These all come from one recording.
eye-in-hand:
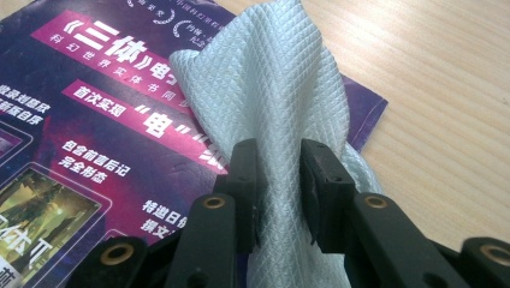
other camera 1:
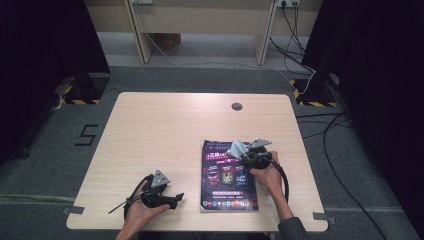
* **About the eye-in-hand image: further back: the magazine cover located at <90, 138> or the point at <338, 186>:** The magazine cover located at <90, 138>.
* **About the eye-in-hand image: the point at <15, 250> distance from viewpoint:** 0.097 meters.
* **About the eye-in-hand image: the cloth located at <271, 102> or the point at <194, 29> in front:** The cloth located at <271, 102>.
